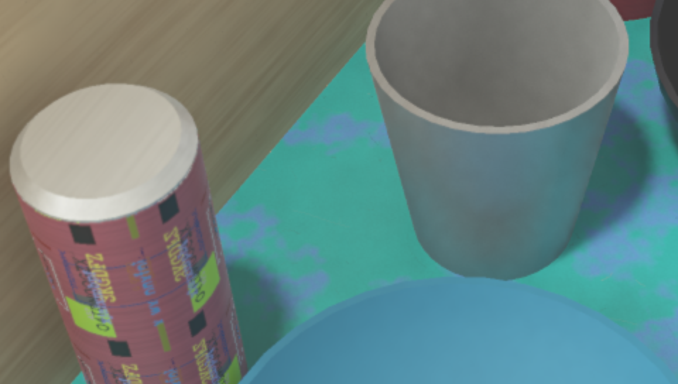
Operator: Quick one: the can seen at (134, 263) or the cup seen at (496, 75), which is farther out from the camera?
Robot: cup
Operator: camera distance: the point at (627, 17) less than the point at (674, 379)?
Robot: No
Operator: Q: distance between the point at (165, 215) and the can seen at (134, 263), in centimetres? Just the number.
Robot: 1.8
Operator: which is nearer, the point at (184, 225) or the point at (527, 108)
Robot: point at (184, 225)
Operator: Would you say the point at (632, 208) sits under 70 centimetres away from the camera?
Robot: Yes
Operator: Guess how far the point at (165, 215) is from the lens. Use centimetres. Just the number.
Robot: 36.6
Operator: How far is the point at (184, 225) from the point at (674, 379), in centimetres? Just the number.
Robot: 16.7
